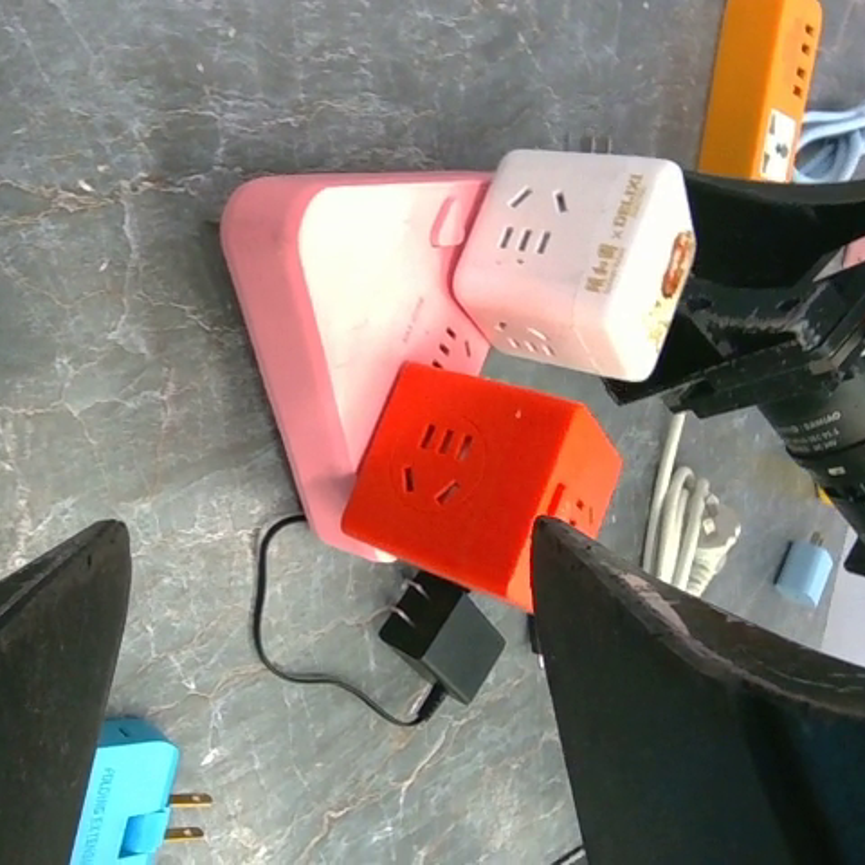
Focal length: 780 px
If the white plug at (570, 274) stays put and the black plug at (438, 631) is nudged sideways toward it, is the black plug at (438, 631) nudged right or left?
Right
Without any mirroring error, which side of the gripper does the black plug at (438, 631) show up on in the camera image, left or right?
Right
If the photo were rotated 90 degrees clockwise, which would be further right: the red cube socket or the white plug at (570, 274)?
The white plug
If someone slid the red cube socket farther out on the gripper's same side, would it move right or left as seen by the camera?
Right
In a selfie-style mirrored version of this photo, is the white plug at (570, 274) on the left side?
Yes
